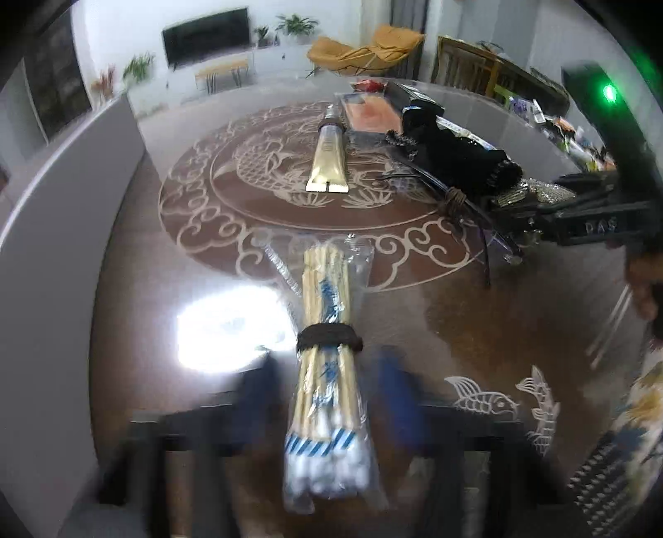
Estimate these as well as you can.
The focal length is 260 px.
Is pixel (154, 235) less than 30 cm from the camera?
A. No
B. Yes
B.
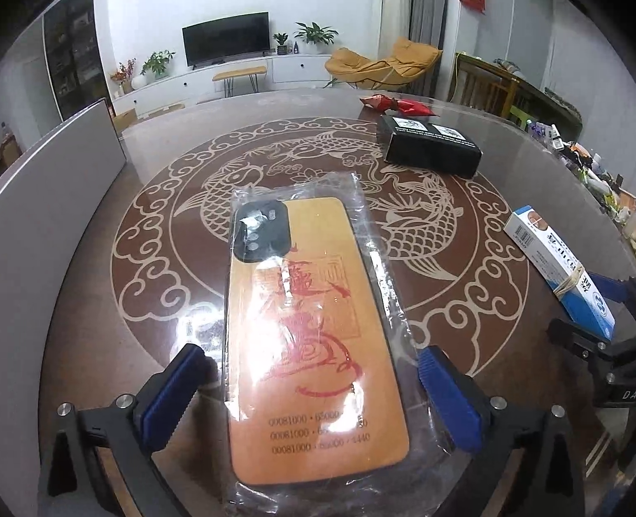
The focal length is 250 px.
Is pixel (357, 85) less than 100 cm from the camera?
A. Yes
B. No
B.
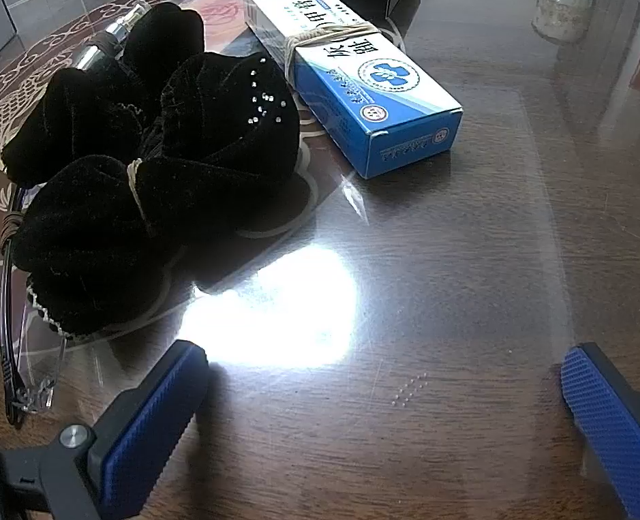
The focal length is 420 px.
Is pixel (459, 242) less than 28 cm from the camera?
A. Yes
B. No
A.
